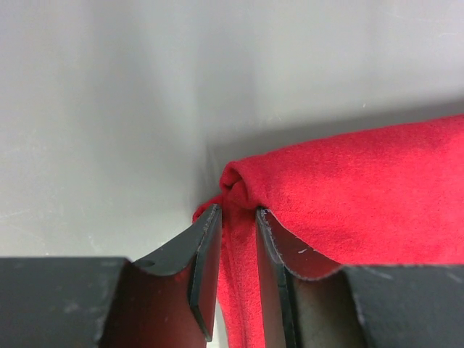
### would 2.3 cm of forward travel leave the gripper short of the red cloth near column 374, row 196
no

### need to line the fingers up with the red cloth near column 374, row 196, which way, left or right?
right

